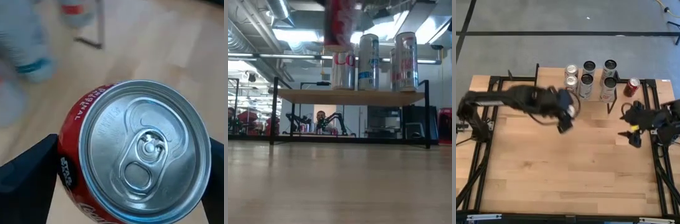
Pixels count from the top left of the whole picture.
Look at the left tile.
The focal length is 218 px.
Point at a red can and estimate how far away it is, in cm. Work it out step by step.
Position in the image: (138, 149)
Edges: (58, 152), (210, 152)
Size in the image = 210 - 58 = 152 px
True size ~ 5.8 cm
Distance from the camera = focal length * true size / size in the image = 218 * 5.8 / 152 = 8.3 cm
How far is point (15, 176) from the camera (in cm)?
6.5
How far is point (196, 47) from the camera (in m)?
0.475
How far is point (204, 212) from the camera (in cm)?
8.0
